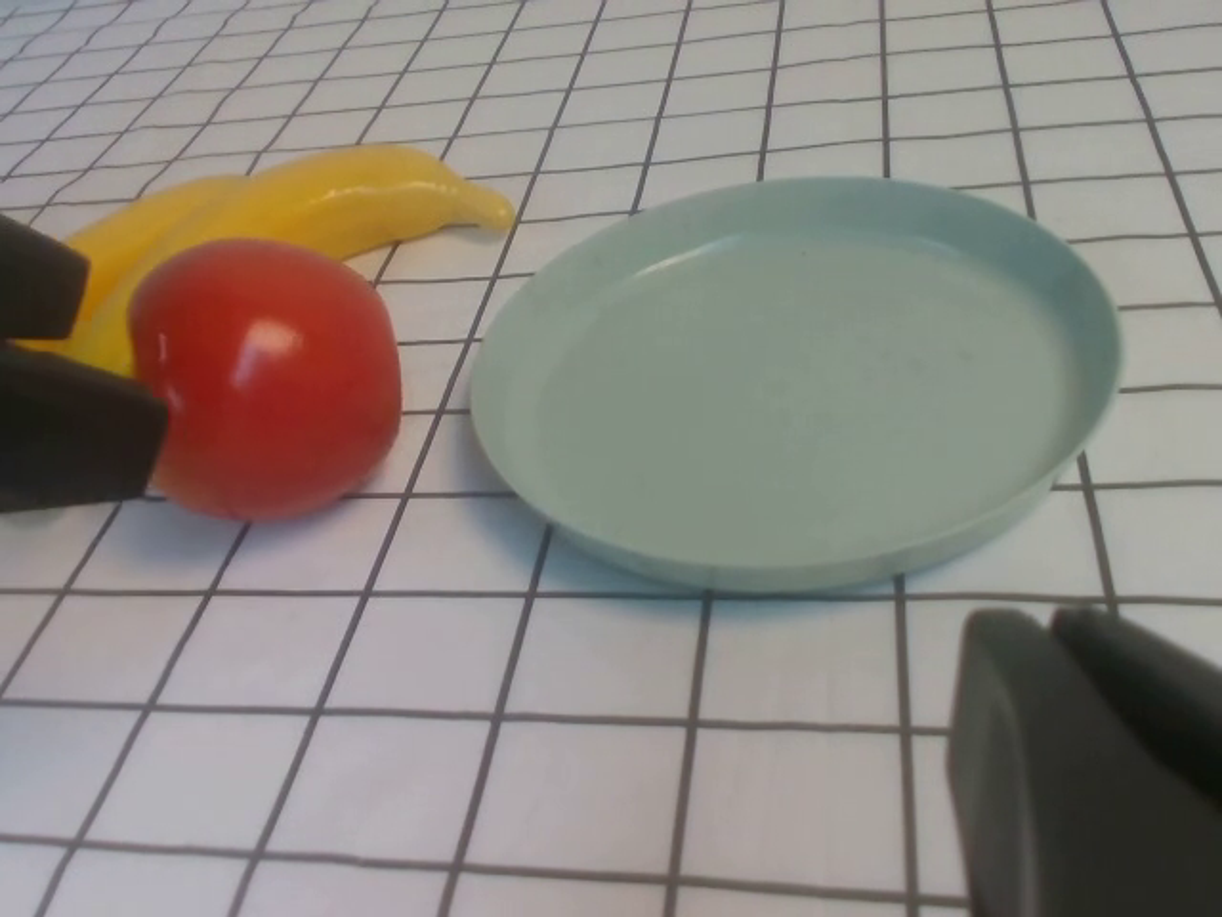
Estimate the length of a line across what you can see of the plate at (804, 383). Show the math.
Real span ≈ 19.0 cm
Opposite edges: (472, 400), (1120, 370)
Apparent span = √((1120 - 472)² + (400 - 370)²) = 649 px
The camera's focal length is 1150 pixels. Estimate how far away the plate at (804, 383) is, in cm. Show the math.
Depth = focal length · real span / apparent span = 1150 · 19.0 / 649 = 33.7 cm
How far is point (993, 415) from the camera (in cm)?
33.3
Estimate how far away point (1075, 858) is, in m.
0.050
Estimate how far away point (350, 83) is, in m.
0.635
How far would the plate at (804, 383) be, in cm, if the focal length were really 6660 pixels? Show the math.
Depth = focal length · real span / apparent span = 6660 · 19.0 / 649 = 195.0 cm
